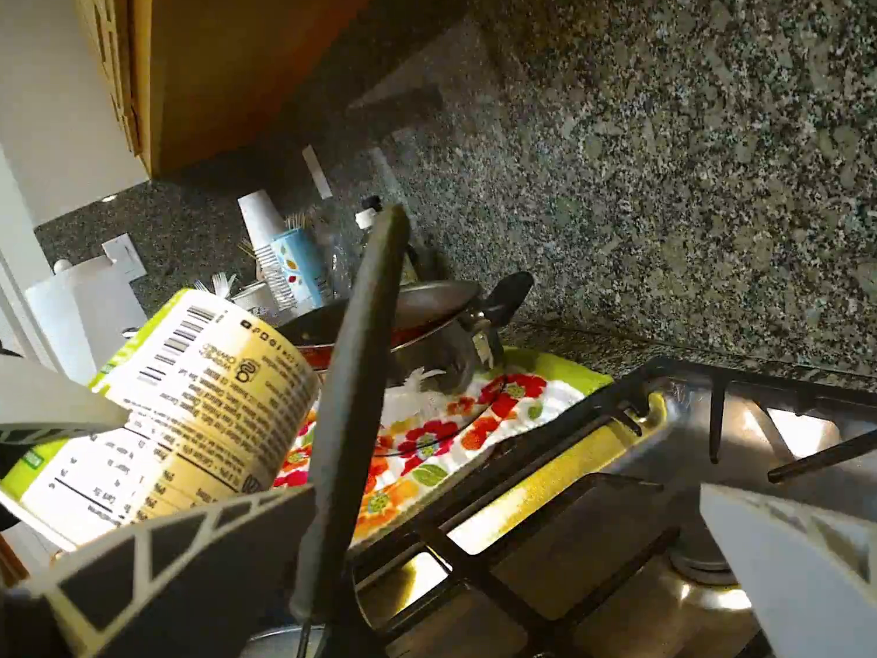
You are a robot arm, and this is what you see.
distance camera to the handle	156 millimetres
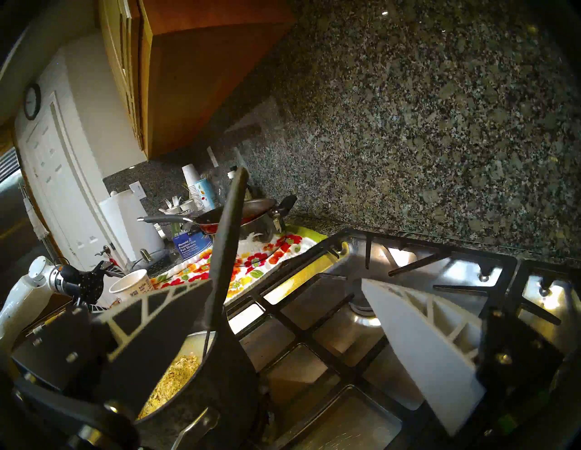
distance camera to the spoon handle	156 millimetres
